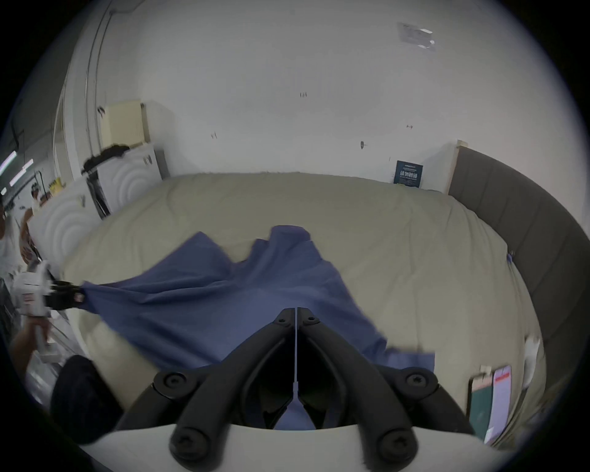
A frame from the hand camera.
**Question:** Is the surface at (326,119) less than 150 centimetres out from the lens? Yes or no?
**Answer:** Yes.

**Question:** What's the distance to the surface at (179,318) from the camera position? Round it.
**Answer:** About 25 centimetres.

**Question:** Estimate the distance between the camera and the surface at (391,156). Round it.
**Answer:** About 85 centimetres.

**Question:** Depth estimate for the surface at (201,138), please. Round it.
**Answer:** About 105 centimetres.

**Question:** depth from camera for the surface at (322,106)
Round it.
**Answer:** About 79 centimetres.

**Question:** Depth reading at the surface at (231,286)? Round it.
**Answer:** About 32 centimetres.

**Question:** How far is it from the surface at (326,119) over to the surface at (391,156)? Round it.
**Answer:** About 43 centimetres.

